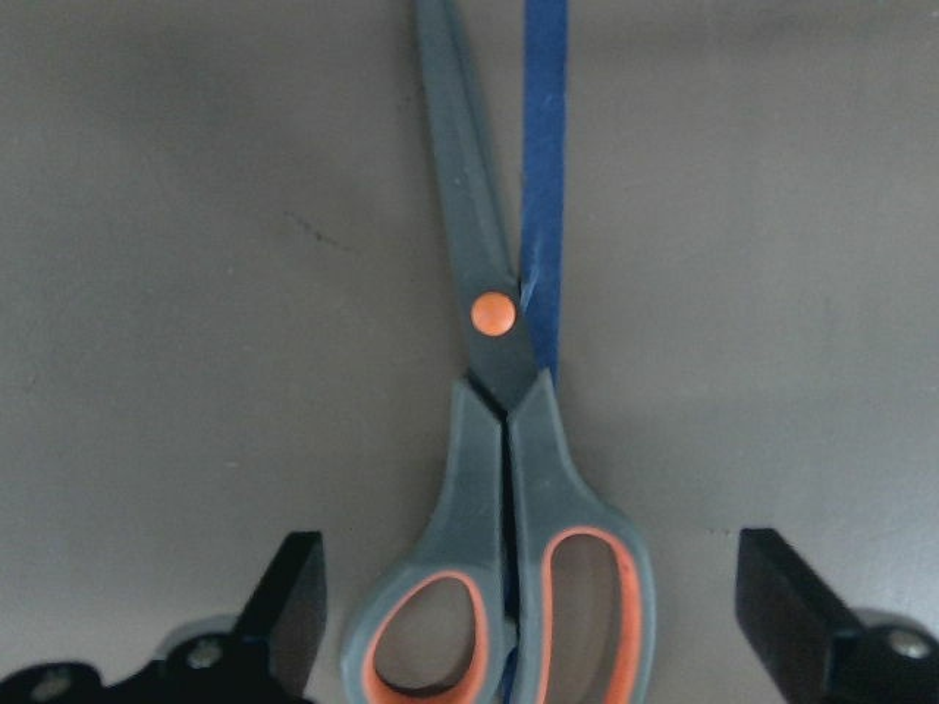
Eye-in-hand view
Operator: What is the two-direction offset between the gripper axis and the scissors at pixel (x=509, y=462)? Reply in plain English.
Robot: In the gripper's own frame, pointing the fingers straight at the scissors at pixel (x=509, y=462) calls for a shift of 0.4 cm left and 3.0 cm up.
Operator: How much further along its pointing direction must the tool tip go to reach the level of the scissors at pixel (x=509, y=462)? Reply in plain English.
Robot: In the gripper's forward direction, the gap from the tips to the scissors at pixel (x=509, y=462) measures 0.9 cm.
